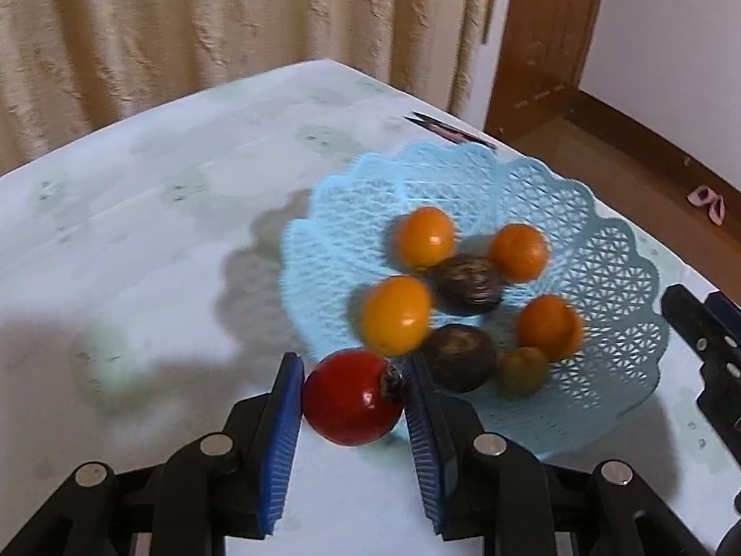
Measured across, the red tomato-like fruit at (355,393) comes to 2.8cm.
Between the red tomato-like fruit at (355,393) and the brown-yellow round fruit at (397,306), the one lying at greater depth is the brown-yellow round fruit.
